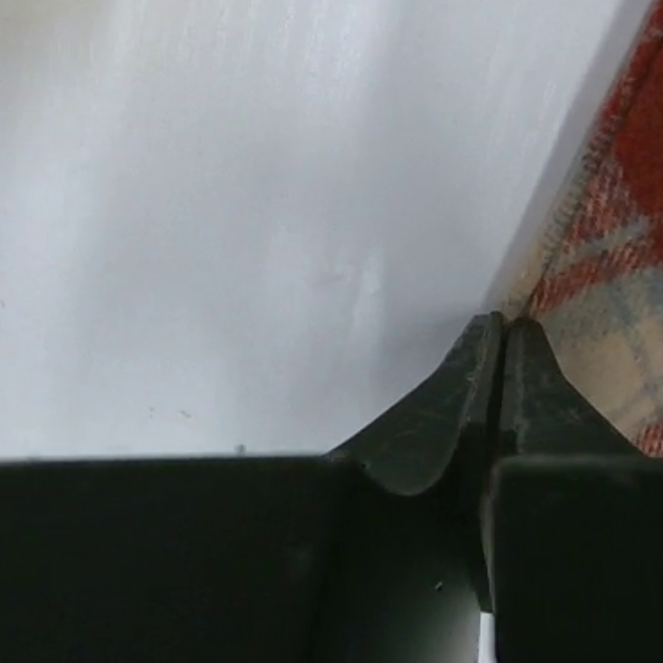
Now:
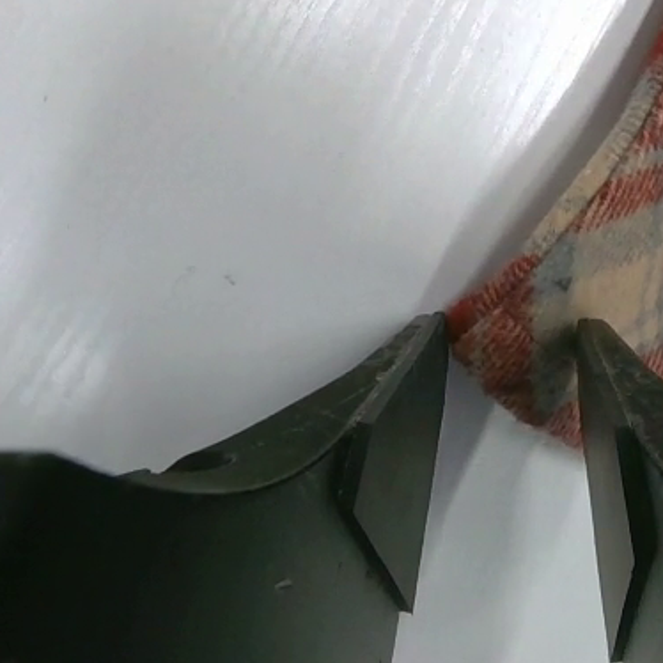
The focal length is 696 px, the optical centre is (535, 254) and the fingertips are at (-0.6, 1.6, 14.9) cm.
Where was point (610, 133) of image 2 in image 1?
[545, 227]
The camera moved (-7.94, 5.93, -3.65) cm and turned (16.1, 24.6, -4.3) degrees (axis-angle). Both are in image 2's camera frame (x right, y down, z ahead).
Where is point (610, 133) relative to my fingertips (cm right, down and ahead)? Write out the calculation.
In image 1: (545, 227)
Lens distortion: small
With the camera's turn undone = (545, 227) rotated by (-16.1, -24.6, 4.3) degrees = (216, 424)
Shift in x = 216 - 610 = -394 px
Pixels from centre = 216 - 535 = -319 px
Depth = (focal length * move right - pixels from centre * move ahead) / shift = (696 * (-7.94) - (-319) * (-3.65)) / (-394) = (-5526.24 - 1164.35) / (-394) = -6690.59 / (-394) = 17.0 cm
Right of the camera = (x - centre x) * depth / focal length = (610 - 535) * 17.0 / 696 = 1.8 cm
Down from the camera = (y - centre y) * depth / focal length = (133 - 254) * 17.0 / 696 = -3.0 cm
From the fingertips = (right, down, depth) - fingertips = (1.8, -3.0, 17.0) - (-0.6, 1.6, 14.9) = (2.4, -4.6, 2.1) cm
If I closed now, would that point be between the fingertips? no
